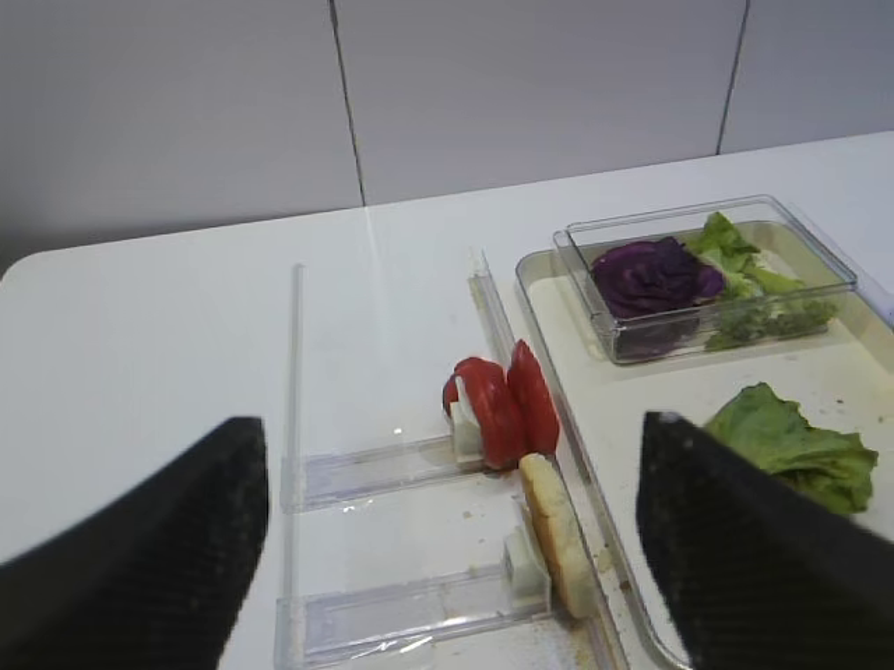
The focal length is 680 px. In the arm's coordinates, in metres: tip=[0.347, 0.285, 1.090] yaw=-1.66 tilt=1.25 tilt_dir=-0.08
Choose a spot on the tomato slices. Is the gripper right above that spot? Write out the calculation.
Tomato slices: at (500, 404)
Where the gripper would land: below the picture
Offset right in the picture ≈ 0.026 m
Offset up in the picture ≈ 0.219 m
Picture right, in the arm's axes = (cos(yaw), sin(yaw)) = (cos(-1.66), sin(-1.66)) = (-0.089, -0.996)
Picture up, in the arm's axes = (-sin(yaw), cos(yaw)) = (0.996, -0.089)
Move = offset right × picture right + offset up × picture up = 0.026 × (-0.089, -0.996) + 0.219 × (0.996, -0.089) = (0.216, -0.045) m
Goal = tip + move = (0.347, 0.285) + (0.216, -0.045) = (0.563, 0.240) m
Distance to move = √(0.216² + (-0.045)²) = 0.221 m
Lined up (within 0.02 m)? 0.221 ≥ 0.02, so no
